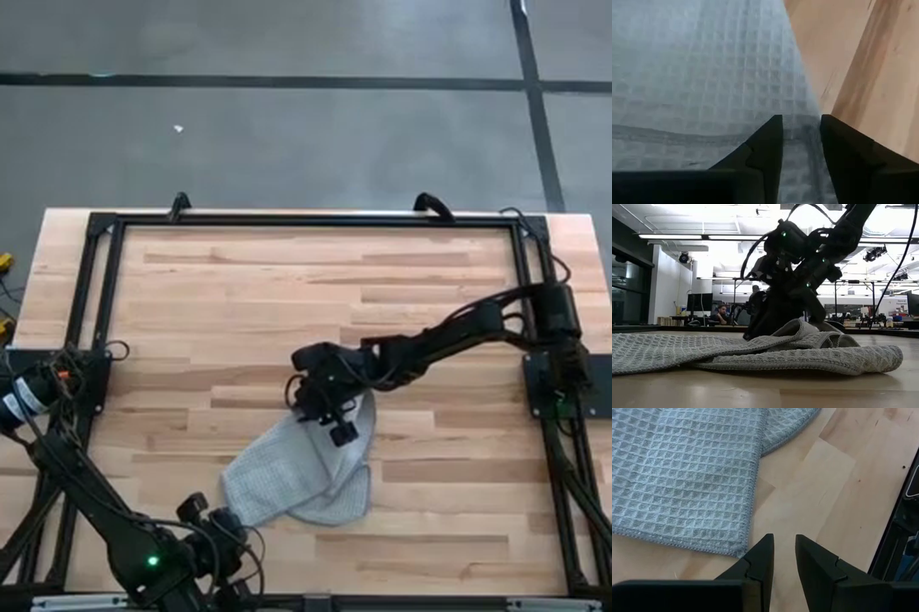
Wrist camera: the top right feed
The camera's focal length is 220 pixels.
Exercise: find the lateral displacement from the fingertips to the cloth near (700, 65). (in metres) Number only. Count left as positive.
0.057
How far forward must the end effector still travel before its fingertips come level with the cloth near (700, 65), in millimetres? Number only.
20
